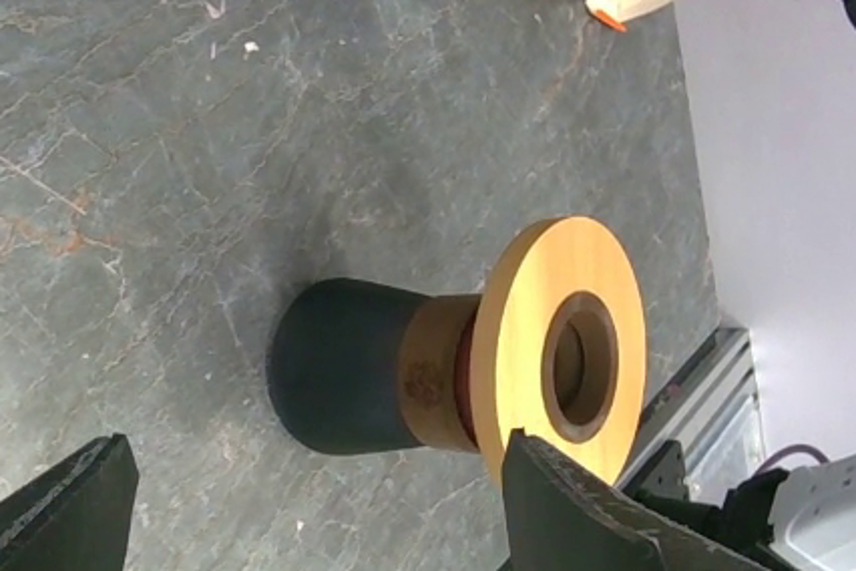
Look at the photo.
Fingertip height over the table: 21.1cm.
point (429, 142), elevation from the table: 0.0cm.
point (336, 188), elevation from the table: 0.0cm.
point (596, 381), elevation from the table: 14.1cm.
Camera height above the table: 31.6cm.
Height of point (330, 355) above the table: 3.4cm.
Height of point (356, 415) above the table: 4.7cm.
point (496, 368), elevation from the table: 14.2cm.
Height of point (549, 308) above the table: 14.5cm.
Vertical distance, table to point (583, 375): 13.6cm.
